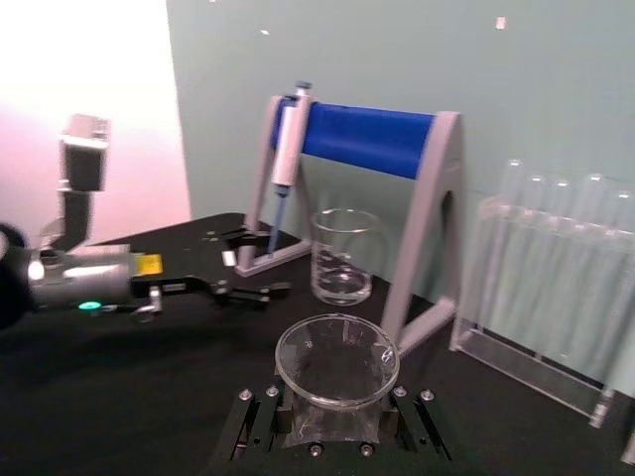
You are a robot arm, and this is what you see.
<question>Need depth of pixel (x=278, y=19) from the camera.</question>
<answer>I'd estimate 66.3 centimetres.</answer>
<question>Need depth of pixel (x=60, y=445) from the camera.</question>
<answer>Roughly 34.9 centimetres from the viewpoint.</answer>
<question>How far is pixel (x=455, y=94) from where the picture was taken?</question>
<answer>46.7 centimetres, roughly.</answer>
